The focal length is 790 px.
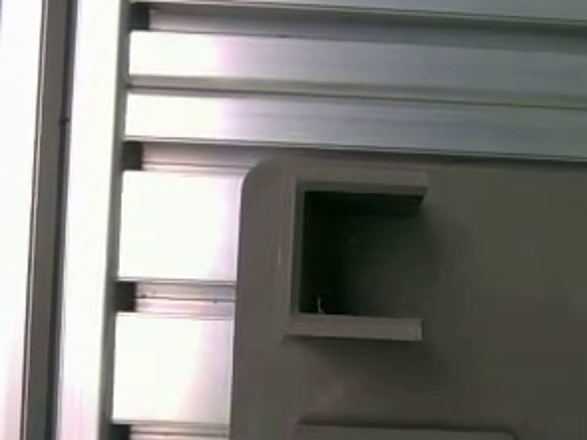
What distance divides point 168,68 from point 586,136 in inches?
4.78

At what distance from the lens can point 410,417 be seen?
209 mm

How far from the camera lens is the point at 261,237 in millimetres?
220

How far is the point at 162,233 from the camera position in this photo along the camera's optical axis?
0.23 metres

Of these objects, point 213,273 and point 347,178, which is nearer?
point 347,178

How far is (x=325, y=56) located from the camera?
231mm

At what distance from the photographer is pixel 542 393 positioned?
20.8 centimetres

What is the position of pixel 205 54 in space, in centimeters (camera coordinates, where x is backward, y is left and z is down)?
(-23.4, 2.4, -4.7)

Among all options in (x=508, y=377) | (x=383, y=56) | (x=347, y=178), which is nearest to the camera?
(x=347, y=178)

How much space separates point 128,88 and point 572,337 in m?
0.14

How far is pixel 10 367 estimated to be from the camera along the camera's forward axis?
0.23 meters

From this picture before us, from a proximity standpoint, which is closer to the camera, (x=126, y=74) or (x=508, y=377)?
(x=508, y=377)

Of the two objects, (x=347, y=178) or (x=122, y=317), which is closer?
(x=347, y=178)

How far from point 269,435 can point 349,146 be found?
0.275ft

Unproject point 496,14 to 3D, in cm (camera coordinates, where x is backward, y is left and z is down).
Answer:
(-22.9, -5.9, -5.9)

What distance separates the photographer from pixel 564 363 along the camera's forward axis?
20.8cm

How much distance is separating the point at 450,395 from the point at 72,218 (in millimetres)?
117

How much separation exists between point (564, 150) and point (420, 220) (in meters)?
0.05

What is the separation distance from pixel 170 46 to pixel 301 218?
0.269 ft

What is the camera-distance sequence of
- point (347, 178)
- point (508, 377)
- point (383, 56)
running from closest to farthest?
point (347, 178)
point (508, 377)
point (383, 56)

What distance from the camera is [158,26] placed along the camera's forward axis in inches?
9.39

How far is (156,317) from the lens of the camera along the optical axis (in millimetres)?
225

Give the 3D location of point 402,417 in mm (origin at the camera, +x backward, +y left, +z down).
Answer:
(-210, -30, 54)
